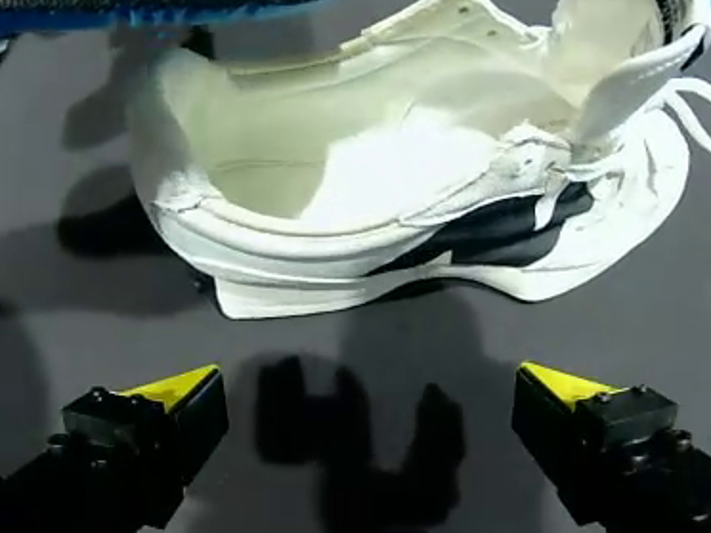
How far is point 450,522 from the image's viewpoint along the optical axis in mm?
170

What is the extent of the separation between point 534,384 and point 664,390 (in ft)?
0.560

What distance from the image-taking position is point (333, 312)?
19.9cm

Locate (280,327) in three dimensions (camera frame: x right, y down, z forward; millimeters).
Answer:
(-37, 30, 196)

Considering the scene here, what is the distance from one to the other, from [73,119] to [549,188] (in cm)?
30.2

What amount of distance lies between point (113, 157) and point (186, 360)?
0.453ft

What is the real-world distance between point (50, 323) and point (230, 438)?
12.9 cm

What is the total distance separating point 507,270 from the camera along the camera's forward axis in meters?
0.180

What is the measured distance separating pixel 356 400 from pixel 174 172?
133 millimetres

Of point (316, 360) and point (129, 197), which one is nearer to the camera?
point (316, 360)

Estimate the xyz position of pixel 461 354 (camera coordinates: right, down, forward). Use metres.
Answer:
(0.052, 0.045, 0.195)

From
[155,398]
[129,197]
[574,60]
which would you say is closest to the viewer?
[155,398]

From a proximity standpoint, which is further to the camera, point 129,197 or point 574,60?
point 129,197

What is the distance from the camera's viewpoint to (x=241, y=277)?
5.91 inches

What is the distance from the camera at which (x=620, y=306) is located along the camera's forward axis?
0.664 ft

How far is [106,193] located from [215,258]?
0.448 ft

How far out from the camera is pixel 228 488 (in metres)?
0.173

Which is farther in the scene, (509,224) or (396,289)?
(396,289)

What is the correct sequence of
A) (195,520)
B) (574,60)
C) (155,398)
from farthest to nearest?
(195,520) > (574,60) > (155,398)

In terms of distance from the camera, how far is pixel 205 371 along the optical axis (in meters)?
0.104

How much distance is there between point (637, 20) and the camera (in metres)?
0.087

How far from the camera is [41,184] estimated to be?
21.4cm

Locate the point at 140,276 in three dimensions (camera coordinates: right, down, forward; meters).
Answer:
(-0.118, 0.007, 0.201)
